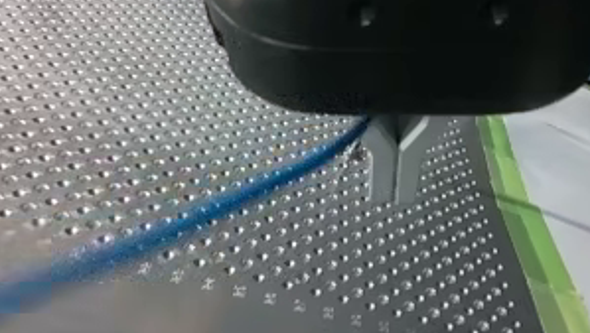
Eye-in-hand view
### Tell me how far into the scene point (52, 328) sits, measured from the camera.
Roughly 33.1 centimetres from the viewpoint.

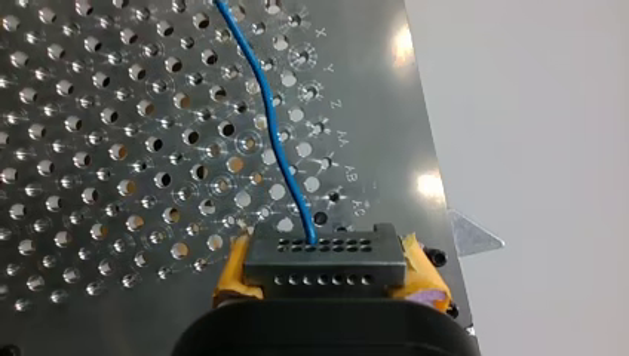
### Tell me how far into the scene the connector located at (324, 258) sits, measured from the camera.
Roughly 11.0 centimetres from the viewpoint.

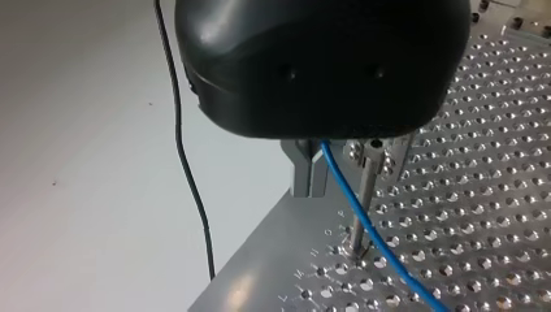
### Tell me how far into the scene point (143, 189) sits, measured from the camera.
Roughly 116.0 centimetres from the viewpoint.

